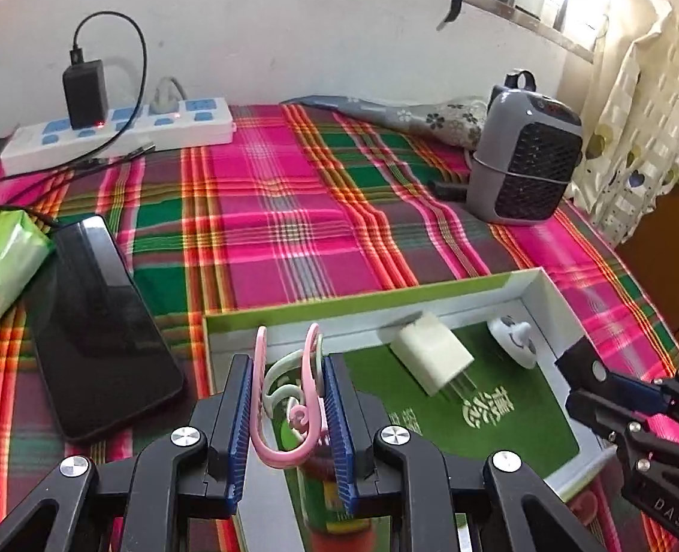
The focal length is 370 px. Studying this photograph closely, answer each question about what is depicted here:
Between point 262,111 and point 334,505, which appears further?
point 262,111

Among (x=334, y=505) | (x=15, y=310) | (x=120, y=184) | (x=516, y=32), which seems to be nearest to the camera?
(x=334, y=505)

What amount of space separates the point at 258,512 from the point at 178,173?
275 mm

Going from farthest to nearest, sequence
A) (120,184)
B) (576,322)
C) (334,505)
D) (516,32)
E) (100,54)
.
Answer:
(516,32) > (100,54) > (120,184) > (576,322) > (334,505)

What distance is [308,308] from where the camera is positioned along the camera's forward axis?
0.187m

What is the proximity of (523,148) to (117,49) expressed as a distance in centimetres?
45.8

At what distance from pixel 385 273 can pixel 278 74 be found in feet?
1.066

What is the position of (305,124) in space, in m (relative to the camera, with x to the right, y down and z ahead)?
(-0.037, -0.179, 0.411)

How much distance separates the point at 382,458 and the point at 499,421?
15.7 centimetres

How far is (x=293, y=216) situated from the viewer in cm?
27.2

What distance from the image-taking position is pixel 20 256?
0.516 feet

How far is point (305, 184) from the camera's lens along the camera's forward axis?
321 mm

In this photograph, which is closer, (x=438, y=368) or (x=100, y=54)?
(x=438, y=368)

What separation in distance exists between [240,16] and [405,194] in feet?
0.966

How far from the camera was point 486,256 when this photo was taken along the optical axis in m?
0.304

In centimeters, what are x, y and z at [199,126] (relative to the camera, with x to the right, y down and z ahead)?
(-13.4, -14.8, 32.3)

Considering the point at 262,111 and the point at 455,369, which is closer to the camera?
the point at 455,369

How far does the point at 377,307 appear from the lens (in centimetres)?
20.6

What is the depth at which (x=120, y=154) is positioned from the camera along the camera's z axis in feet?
0.986

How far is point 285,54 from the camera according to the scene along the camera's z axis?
0.410 meters

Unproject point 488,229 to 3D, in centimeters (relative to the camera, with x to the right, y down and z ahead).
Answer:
(14.2, -4.2, 32.8)

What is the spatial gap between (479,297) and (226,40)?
0.402 meters

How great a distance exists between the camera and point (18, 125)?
0.328 metres
